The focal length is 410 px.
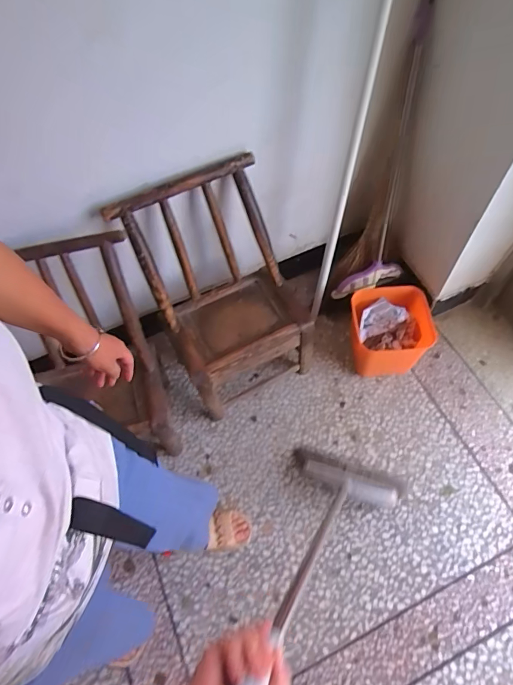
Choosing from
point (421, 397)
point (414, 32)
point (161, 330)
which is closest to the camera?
point (414, 32)

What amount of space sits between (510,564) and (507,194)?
991 mm

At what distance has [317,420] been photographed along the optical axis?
1.344 meters

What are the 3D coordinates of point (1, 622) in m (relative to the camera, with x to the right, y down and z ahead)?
(-0.196, 0.215, 0.322)

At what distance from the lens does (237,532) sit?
1180mm

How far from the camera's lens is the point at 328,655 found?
106.1 centimetres

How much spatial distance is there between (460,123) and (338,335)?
768 millimetres

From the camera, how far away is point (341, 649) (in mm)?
1061

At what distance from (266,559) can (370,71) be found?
4.327 feet

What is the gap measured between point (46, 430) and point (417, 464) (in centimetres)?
116.5

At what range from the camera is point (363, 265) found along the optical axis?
1.446 m

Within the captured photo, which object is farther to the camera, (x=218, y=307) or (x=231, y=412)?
(x=231, y=412)

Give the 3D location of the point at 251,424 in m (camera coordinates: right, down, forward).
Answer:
(-0.017, 0.269, 1.360)

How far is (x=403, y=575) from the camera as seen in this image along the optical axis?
1127mm

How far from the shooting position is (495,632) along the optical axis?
1.056 m

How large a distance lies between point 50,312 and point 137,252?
57.3 cm

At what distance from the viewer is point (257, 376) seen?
1.424 metres

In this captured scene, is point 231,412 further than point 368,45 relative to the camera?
Yes

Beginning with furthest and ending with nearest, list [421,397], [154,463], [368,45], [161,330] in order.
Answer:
[161,330]
[421,397]
[368,45]
[154,463]

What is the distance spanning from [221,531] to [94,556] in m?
0.784

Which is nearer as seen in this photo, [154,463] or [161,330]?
[154,463]

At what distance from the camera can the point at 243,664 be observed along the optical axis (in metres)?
0.401

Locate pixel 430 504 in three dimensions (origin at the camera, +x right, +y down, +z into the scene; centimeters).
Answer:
(50.6, 47.0, 120.0)
